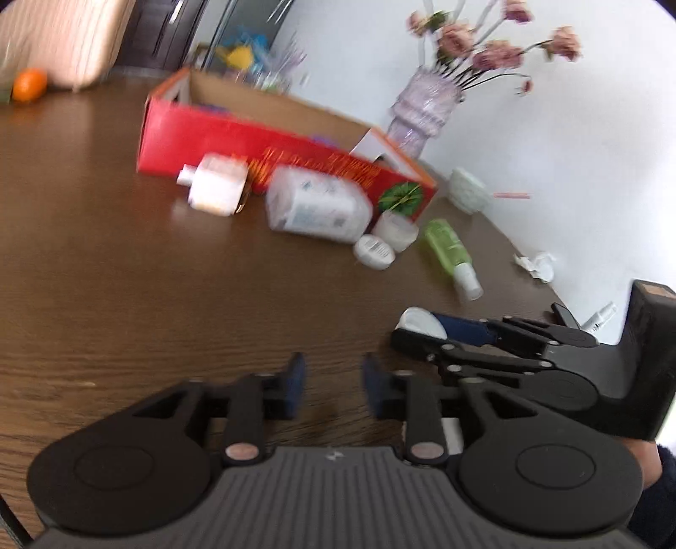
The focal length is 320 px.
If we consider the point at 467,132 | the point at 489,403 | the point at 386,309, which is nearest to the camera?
the point at 489,403

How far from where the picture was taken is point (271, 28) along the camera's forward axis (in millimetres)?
2203

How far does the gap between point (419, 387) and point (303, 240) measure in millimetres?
204

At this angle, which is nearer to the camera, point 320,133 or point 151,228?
point 151,228

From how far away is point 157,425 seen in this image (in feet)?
0.203

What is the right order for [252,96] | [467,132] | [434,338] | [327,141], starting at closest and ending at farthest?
[434,338] < [252,96] < [327,141] < [467,132]

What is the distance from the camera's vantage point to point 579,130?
502 millimetres

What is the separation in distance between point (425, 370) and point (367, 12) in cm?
176.3

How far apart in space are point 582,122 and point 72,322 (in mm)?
890

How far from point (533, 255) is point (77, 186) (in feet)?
2.669

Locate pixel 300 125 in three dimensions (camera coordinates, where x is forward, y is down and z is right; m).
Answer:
(0.470, -0.258, -0.059)

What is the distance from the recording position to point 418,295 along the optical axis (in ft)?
0.966

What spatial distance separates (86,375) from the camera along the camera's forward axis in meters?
0.112

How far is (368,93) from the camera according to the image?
1197 mm

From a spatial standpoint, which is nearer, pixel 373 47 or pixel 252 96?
pixel 252 96

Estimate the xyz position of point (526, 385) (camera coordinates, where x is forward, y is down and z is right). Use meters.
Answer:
(0.132, 0.052, 0.096)

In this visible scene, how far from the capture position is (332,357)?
0.643ft

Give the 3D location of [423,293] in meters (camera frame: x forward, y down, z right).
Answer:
(0.302, 0.011, 0.085)

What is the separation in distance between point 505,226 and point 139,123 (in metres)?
0.783

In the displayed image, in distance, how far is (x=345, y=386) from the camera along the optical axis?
0.183 meters

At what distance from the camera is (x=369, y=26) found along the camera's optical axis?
1.185 m

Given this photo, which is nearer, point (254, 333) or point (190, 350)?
point (190, 350)

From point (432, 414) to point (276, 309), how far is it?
145 mm
